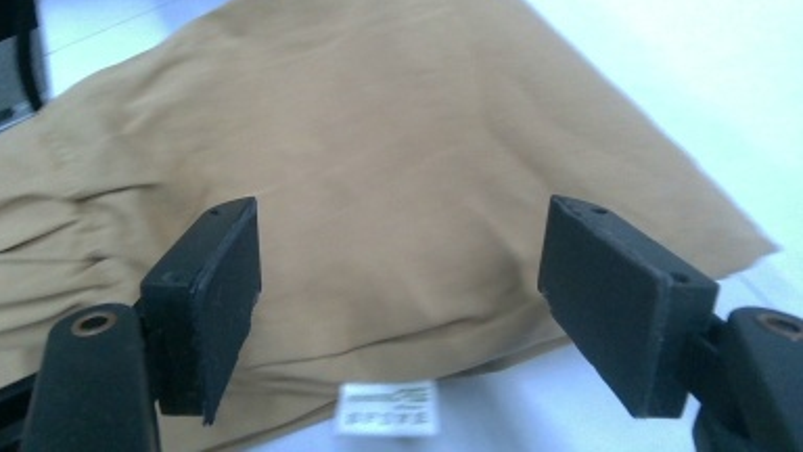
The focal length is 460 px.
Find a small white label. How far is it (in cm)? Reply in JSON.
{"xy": [387, 409], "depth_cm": 13.7}
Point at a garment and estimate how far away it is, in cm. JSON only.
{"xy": [366, 149], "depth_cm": 17.8}
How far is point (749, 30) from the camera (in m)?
0.190
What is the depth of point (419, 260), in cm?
15.5
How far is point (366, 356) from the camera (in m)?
0.146
